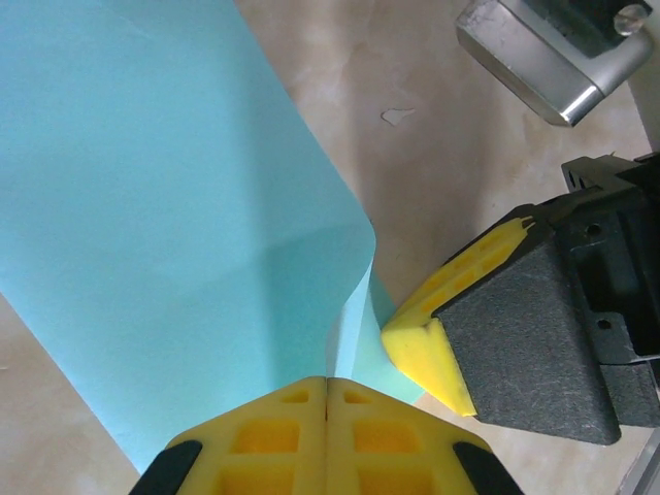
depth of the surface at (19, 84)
The z-distance from the camera to the surface at (19, 84) is 0.110m.
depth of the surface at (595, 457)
The z-distance from the camera to the surface at (595, 457) is 0.197m.
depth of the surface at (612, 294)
The z-distance from the camera to the surface at (612, 294) is 0.100m.
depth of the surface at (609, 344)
The z-distance from the camera to the surface at (609, 344) is 0.102m.
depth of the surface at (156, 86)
The z-distance from the camera to the surface at (156, 86) is 0.125m.
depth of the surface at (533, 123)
The z-distance from the camera to the surface at (533, 123) is 0.194m.
